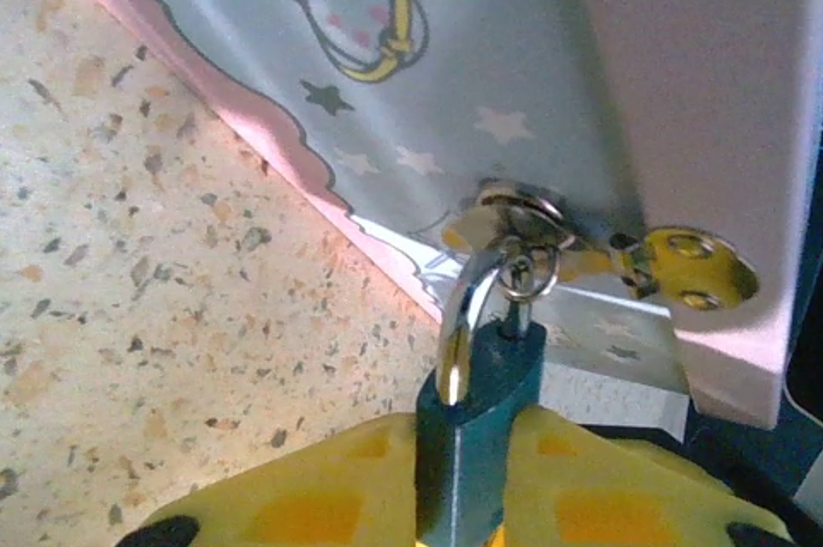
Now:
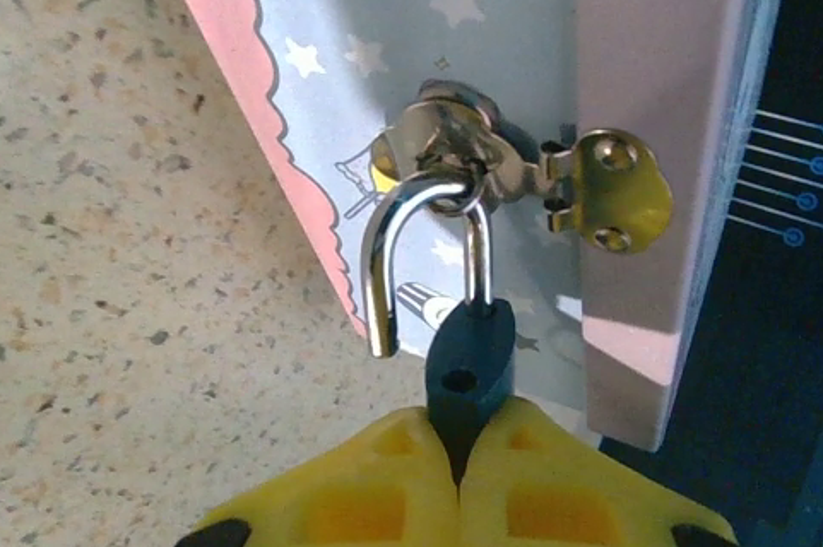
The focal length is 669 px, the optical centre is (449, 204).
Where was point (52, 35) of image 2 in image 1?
[90, 124]
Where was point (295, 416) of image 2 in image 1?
hidden
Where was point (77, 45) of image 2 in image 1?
[121, 129]
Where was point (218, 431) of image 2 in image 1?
hidden
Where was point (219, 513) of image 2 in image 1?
on the gripper
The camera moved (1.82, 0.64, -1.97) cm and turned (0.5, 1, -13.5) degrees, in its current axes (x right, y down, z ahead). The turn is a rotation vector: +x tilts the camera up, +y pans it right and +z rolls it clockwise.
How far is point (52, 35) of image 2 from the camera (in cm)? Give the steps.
Match in image 1: (90, 124)
Lens distortion: small
With the camera's turn undone = (90, 124) rotated by (-0.5, -1, 13.5) degrees = (104, 46)
Shift in x = 104 − 52 = 52 px
Pixels from centre = 104 − 449 = -345 px
Depth = (focal length × move right − pixels from centre × move ahead) ÷ shift = (669 × 1.82 − (-345) × (-1.97)) ÷ 52 = (1217.58 − 679.65) ÷ 52 = 537.93 ÷ 52 = 10.3 cm
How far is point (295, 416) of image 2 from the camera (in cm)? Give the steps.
Match in image 1: hidden, so can't triangulate
Estimated depth ≈ 18.3 cm
